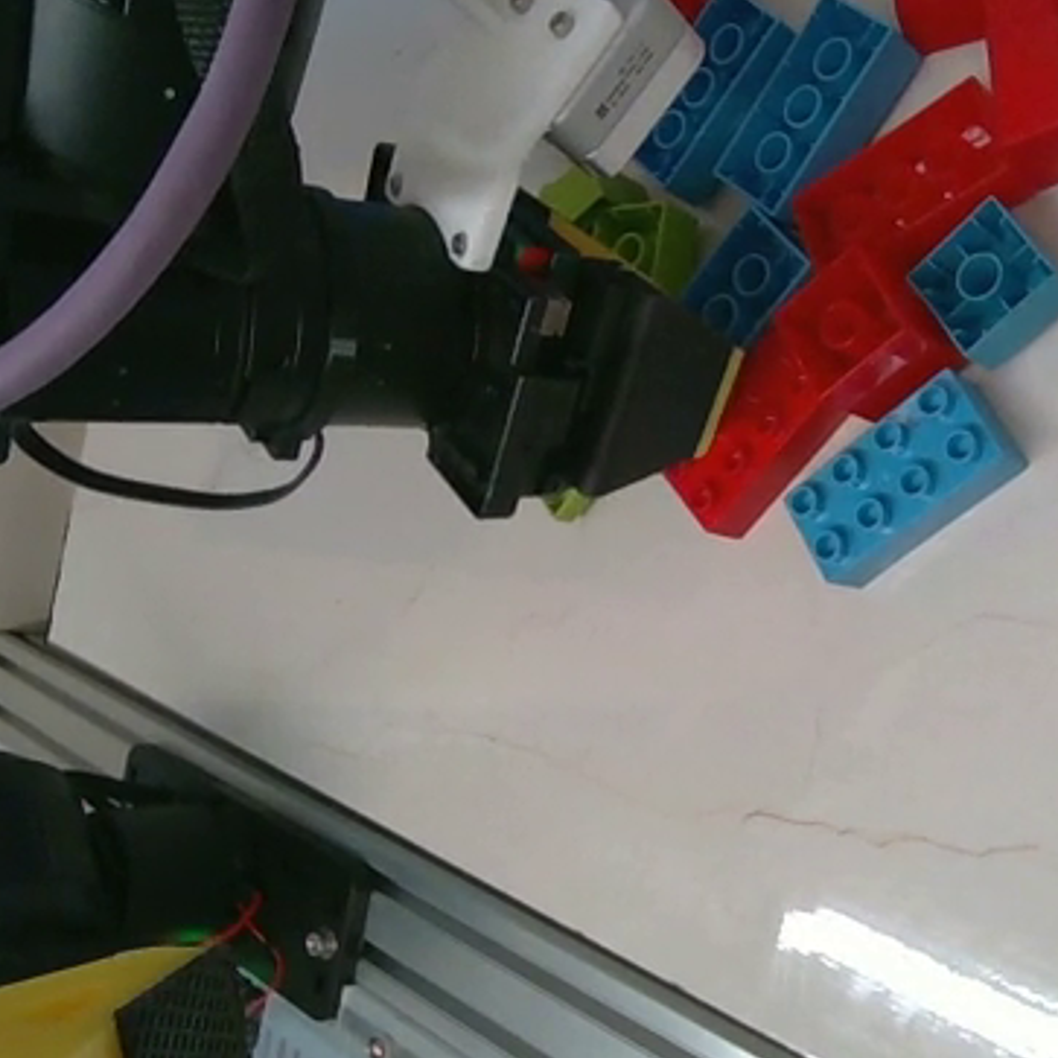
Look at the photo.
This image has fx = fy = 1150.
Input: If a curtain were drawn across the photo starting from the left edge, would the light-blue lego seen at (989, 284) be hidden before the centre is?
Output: no
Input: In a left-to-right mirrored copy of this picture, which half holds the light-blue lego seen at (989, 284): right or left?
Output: left
